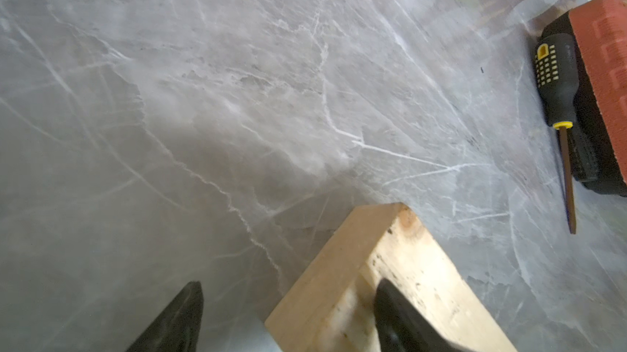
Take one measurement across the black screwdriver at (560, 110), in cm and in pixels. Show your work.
Physical size ≈ 19.0 cm
Edge pixels: (553, 34), (572, 233)
Size in the image = √((572 − 553)² + (233 − 34)²) = 200 px
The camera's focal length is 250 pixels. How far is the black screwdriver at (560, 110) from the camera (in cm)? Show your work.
Distance = focal length × physical size / size in the image = 250 × 19.0 / 200 = 23.8 cm
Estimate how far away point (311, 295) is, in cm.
10.8
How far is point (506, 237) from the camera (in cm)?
19.4
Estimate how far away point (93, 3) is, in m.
0.123
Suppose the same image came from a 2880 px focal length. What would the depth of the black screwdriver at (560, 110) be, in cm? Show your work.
Distance = focal length × physical size / size in the image = 2880 × 19.0 / 200 = 273.6 cm
